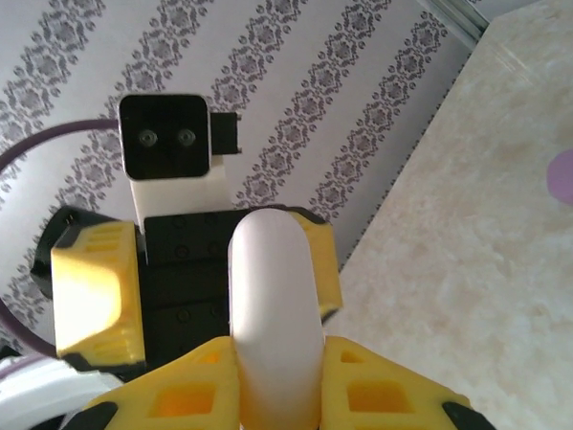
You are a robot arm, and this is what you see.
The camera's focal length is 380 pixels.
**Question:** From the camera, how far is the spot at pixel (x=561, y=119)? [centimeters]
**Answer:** 46.1 centimetres

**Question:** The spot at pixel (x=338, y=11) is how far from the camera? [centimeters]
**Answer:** 69.3 centimetres

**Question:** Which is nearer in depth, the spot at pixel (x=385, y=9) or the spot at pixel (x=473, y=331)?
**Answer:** the spot at pixel (x=473, y=331)

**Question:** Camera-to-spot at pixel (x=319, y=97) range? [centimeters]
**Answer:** 71.8 centimetres

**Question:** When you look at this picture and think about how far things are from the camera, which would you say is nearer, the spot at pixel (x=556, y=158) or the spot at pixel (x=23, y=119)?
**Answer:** the spot at pixel (x=556, y=158)

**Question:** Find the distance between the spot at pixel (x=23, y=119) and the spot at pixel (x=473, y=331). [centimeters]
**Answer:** 72.4 centimetres

